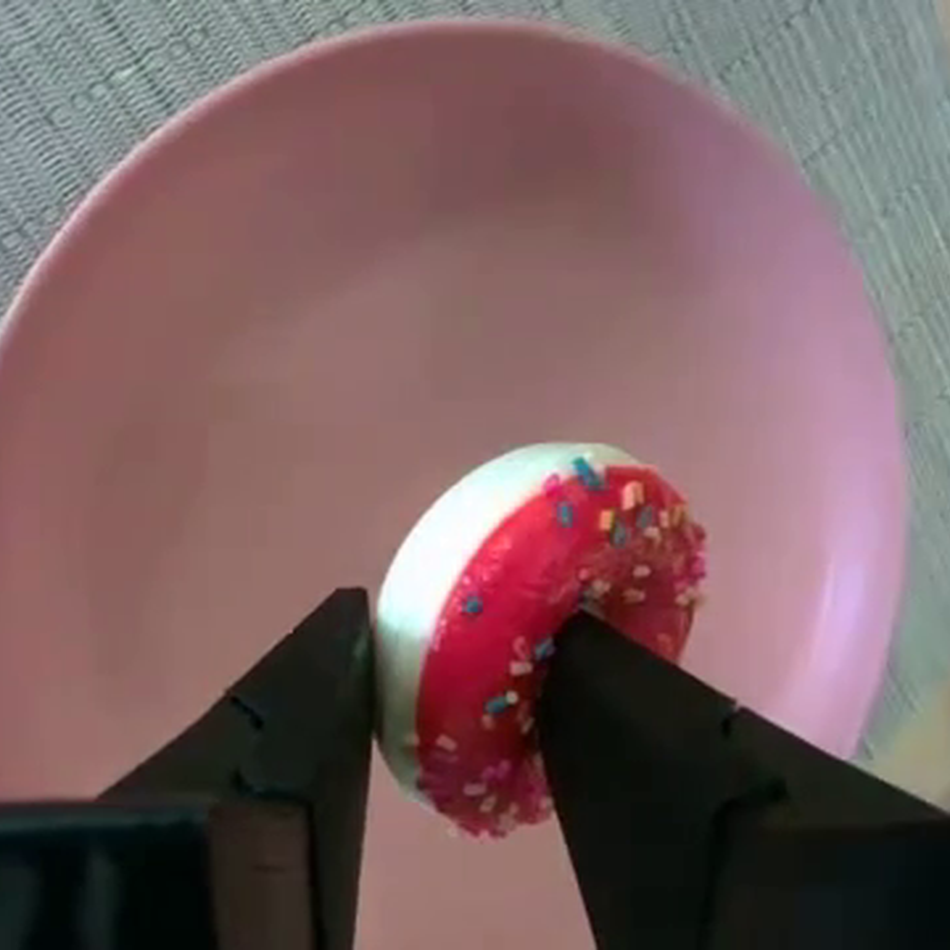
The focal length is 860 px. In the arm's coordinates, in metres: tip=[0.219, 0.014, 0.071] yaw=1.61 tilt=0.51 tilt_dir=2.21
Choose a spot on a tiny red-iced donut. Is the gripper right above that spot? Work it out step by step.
Tiny red-iced donut: pixel (489, 613)
Going straight down, the gripper lands at: (287, 555)
Gap right in the image ≈ -0.009 m (as if seen from straight overhead; perspective puts the point's pixel right of the landing spot)
Gap up in the image ≈ 0.007 m (as if seen from straight overhead; perspective puts the point's pixel below the landing spot)
Image right, in the arm's axes = (cos(yaw), sin(yaw)) = (cos(1.61), sin(1.61)) = (-0.039, 0.999)
Image up, in the arm's axes = (-sin(yaw), cos(yaw)) = (-0.999, -0.039)
Move = gap right × image right + gap up × image up = -0.009 × (-0.039, 0.999) + 0.007 × (-0.999, -0.039) = (-0.007, -0.009) m
Goal = tip + move = (0.219, 0.014) + (-0.007, -0.009) = (0.212, 0.005) m
Distance to move = √((-0.007)² + (-0.009)²) = 0.011 m
Lined up (within 0.02 m)? 0.011 < 0.02, so yes
